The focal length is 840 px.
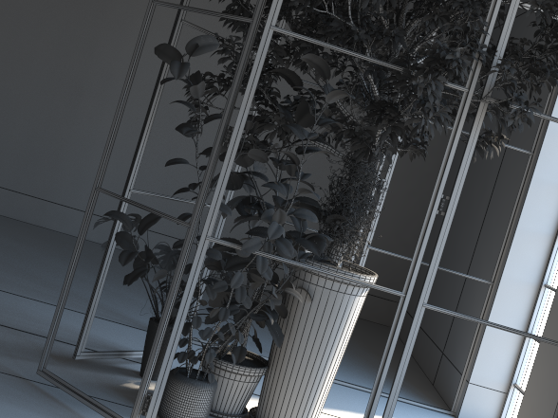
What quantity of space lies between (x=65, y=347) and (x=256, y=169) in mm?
1734

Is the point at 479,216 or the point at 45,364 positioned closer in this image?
the point at 45,364

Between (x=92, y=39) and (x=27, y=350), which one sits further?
(x=92, y=39)

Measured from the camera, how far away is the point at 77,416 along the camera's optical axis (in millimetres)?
4612

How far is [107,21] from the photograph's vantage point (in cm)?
1000

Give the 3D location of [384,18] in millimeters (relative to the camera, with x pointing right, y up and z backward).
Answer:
(601, 1086, -4727)

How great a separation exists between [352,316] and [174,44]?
2010mm

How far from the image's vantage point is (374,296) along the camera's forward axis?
10.3 m

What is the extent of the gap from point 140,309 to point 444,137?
4547 millimetres

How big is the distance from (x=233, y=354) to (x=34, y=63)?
20.5ft

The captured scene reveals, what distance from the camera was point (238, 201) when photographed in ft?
17.9

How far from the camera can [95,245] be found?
10004 millimetres

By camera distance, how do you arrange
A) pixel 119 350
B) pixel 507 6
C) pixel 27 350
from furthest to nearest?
pixel 507 6 → pixel 119 350 → pixel 27 350

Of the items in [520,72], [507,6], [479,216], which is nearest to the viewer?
[520,72]

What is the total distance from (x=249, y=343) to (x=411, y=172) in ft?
12.3

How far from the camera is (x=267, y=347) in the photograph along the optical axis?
7.40m

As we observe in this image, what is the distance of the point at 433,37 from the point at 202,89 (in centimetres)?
148

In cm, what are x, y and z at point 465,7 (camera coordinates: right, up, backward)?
(105, 113, -462)

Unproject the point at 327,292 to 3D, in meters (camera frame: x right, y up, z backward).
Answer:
(0.30, -0.50, -5.08)

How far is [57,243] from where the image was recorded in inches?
371

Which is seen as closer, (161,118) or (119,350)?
(119,350)

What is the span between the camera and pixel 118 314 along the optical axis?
7.06 meters

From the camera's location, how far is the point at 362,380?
7.20 meters
